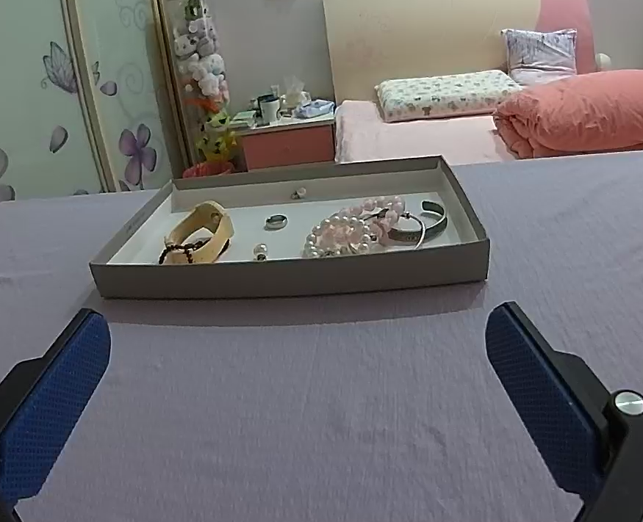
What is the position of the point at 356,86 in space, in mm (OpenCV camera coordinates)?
(186, -880, 2178)

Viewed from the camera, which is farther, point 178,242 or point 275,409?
point 178,242

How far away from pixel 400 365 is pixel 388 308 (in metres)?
0.060

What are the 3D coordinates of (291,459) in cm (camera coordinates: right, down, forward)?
(-1.4, 10.4, 22.0)

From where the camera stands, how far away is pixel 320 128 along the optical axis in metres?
2.027

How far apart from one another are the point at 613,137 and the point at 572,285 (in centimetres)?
104.9

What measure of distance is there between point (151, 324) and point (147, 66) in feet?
6.742

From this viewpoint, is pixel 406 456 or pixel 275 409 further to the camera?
pixel 275 409

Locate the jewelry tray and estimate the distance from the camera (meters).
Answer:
[286, 276], 0.337 meters

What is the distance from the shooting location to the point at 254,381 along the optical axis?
274 mm

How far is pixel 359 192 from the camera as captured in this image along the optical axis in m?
0.503

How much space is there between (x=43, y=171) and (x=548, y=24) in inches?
95.40

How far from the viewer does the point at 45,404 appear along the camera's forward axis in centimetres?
7.1

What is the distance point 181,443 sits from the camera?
9.17 inches

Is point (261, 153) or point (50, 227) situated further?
point (261, 153)

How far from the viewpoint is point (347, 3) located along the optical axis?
6.537 feet

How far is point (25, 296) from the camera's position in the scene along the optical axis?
381 millimetres

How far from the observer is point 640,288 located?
282 mm
